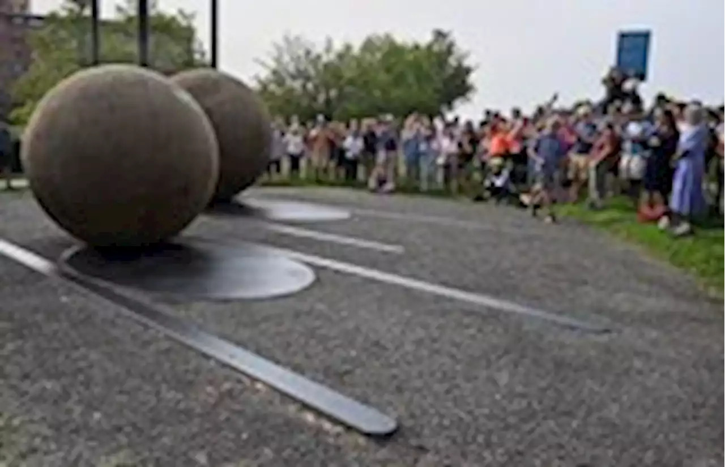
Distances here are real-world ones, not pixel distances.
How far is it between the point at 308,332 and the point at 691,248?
21.6 ft

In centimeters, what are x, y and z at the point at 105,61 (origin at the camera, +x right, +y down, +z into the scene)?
(-1031, -690, 4219)

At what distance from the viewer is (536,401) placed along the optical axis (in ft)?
20.8

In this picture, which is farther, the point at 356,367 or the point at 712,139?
the point at 712,139

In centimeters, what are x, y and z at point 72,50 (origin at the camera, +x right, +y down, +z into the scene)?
(-1294, -817, 4703)

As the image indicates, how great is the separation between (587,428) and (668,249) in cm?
759

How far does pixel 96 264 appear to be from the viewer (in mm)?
10320

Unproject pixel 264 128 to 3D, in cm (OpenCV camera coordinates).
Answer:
(-149, -159, 1591)

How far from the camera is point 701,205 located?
48.6 feet

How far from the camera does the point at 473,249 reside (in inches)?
506

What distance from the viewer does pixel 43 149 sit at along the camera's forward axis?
10336mm

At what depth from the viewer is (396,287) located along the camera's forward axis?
991cm

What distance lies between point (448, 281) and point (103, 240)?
345 cm

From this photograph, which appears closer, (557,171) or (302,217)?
(302,217)

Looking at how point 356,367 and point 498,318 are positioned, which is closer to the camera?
point 356,367

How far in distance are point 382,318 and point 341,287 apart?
1393mm

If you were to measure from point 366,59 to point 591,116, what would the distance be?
145 feet

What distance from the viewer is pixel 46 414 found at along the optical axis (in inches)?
225

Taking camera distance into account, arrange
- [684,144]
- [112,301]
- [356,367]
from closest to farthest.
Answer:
[356,367]
[112,301]
[684,144]

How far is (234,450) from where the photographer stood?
5.28m

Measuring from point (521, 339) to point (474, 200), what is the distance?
12.8 metres

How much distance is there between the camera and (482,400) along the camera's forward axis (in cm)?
631

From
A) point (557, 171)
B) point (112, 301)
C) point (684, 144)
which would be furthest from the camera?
point (557, 171)
